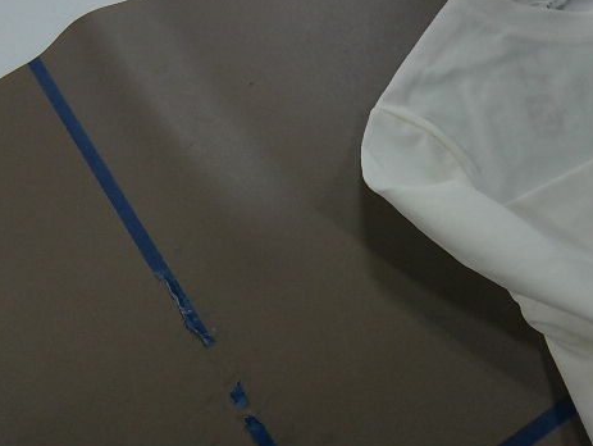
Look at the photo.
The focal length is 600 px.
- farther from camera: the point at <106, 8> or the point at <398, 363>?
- The point at <106, 8>
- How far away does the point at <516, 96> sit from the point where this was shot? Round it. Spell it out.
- Forty centimetres
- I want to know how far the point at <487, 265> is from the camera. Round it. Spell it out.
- Thirty-three centimetres
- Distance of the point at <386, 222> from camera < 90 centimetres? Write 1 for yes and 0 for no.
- 1
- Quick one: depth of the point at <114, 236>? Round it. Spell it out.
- Thirty-nine centimetres
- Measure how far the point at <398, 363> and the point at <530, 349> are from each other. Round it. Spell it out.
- Eight centimetres
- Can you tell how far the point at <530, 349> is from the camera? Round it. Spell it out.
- Thirty-five centimetres
